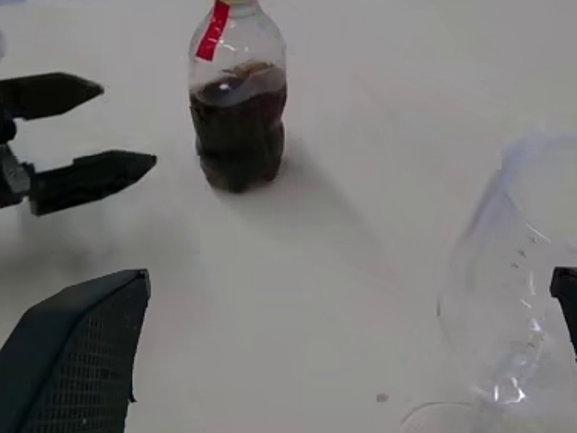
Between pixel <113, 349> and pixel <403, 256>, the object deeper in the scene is pixel <403, 256>.
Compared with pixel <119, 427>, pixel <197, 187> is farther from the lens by 0.339 m.
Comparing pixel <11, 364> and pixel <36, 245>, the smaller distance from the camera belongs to pixel <11, 364>.
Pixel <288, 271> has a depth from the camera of 0.374 m.
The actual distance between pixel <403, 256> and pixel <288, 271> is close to 0.074 m.
